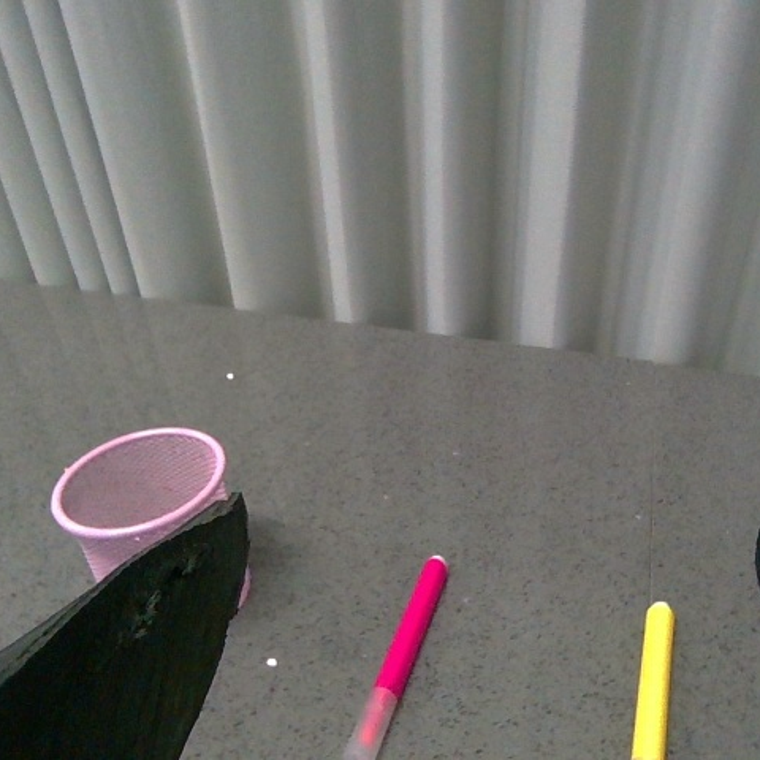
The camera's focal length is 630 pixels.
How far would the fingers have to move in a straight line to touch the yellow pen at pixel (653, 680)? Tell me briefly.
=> About 28.5cm from the yellow pen at pixel (653, 680).
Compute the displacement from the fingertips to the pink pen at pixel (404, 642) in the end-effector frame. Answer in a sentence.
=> It's 3.6cm to the left, 23.1cm down and 15.9cm forward.
